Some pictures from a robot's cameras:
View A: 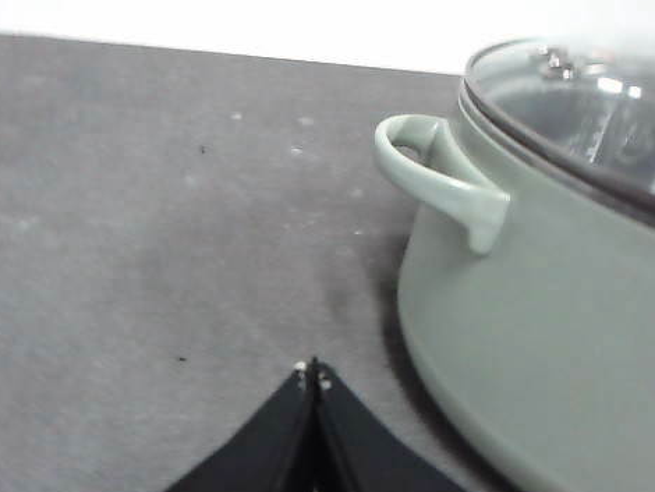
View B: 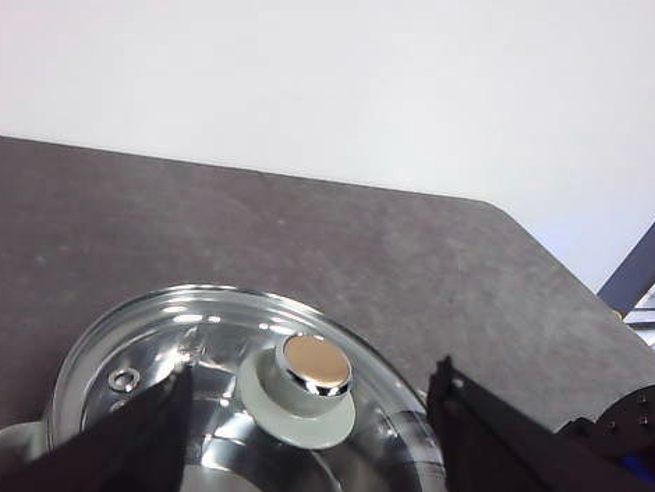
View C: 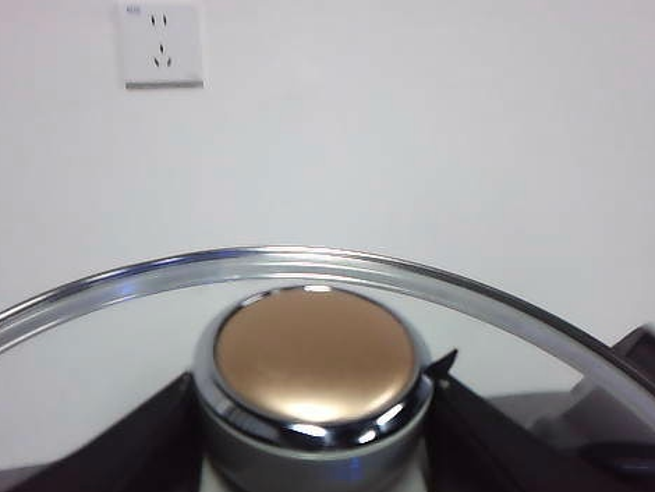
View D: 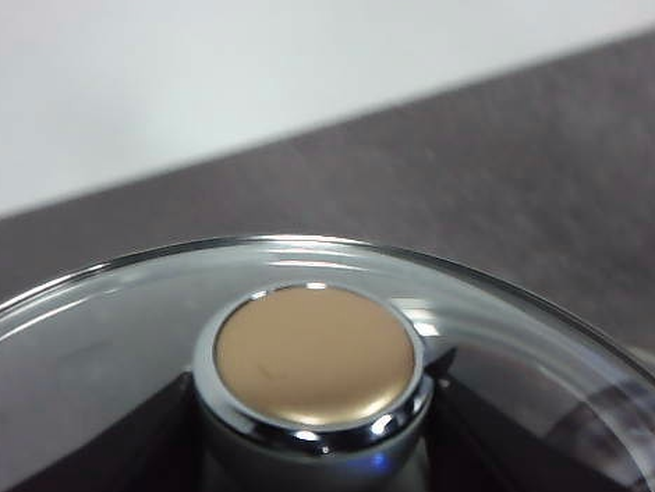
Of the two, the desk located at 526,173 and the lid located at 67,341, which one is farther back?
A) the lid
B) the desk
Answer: B) the desk
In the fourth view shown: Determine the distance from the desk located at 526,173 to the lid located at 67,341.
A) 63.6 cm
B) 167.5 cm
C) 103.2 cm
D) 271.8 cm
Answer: A) 63.6 cm
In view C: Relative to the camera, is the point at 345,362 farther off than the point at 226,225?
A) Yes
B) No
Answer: B) No
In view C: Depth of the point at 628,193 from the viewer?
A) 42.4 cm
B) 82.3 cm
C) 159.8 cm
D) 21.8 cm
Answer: B) 82.3 cm
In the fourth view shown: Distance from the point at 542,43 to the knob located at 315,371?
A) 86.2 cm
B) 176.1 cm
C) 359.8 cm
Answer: A) 86.2 cm
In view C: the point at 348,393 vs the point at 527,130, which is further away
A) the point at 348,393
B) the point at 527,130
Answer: B) the point at 527,130
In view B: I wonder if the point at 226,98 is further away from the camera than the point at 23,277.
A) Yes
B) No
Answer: A) Yes
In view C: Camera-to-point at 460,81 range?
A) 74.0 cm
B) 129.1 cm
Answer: A) 74.0 cm
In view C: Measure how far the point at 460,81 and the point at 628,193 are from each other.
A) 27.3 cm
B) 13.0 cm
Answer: A) 27.3 cm
